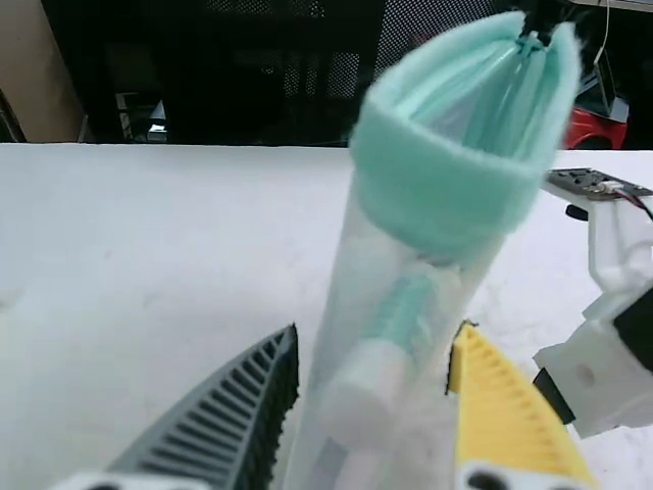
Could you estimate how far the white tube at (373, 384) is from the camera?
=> Approx. 101mm
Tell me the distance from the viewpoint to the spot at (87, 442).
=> Approx. 238mm
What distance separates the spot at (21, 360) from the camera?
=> Approx. 270mm
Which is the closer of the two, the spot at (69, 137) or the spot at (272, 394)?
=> The spot at (272, 394)
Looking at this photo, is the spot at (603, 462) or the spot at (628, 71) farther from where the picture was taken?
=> The spot at (628, 71)
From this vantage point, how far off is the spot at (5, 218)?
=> Approx. 360mm
